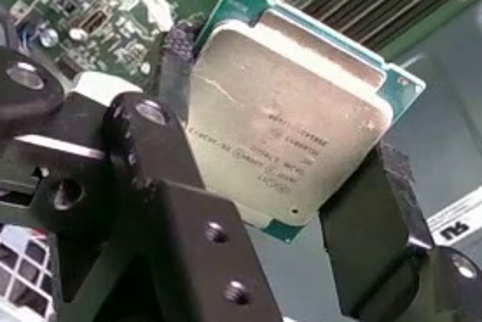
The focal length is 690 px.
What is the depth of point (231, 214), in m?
0.095
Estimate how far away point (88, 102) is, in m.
0.121
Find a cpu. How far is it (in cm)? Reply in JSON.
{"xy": [289, 137], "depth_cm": 14.9}
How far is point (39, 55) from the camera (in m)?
0.315
